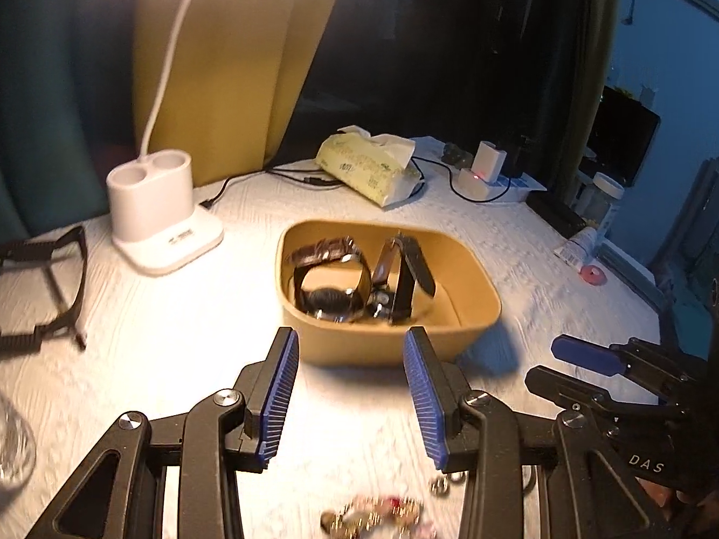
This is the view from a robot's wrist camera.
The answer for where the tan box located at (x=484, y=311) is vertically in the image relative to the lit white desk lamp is down.
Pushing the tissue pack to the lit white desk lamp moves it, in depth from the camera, closer
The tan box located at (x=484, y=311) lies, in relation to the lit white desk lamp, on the right side of it in the image.
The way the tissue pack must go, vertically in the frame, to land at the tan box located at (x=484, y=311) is down.
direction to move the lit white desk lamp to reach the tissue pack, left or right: right
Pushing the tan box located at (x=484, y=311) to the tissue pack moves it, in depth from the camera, farther
